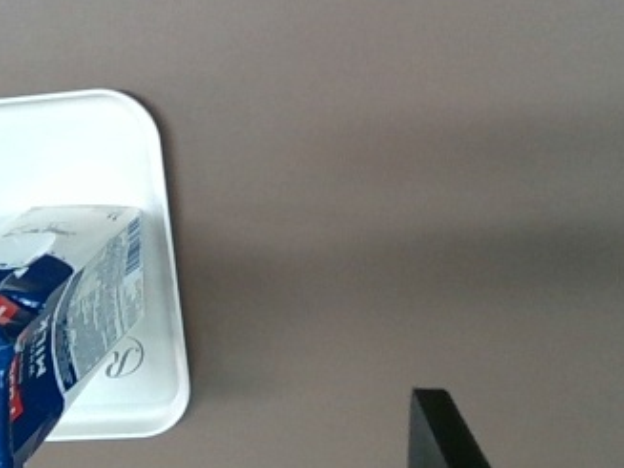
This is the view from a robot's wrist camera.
Q: Is a small leftward camera yaw a good way to centre the carton at (23, 339)?
A: Yes.
Q: To drag the carton at (23, 339) away from the centre of the photo, which way should it be pulled, right or left?
A: Left.
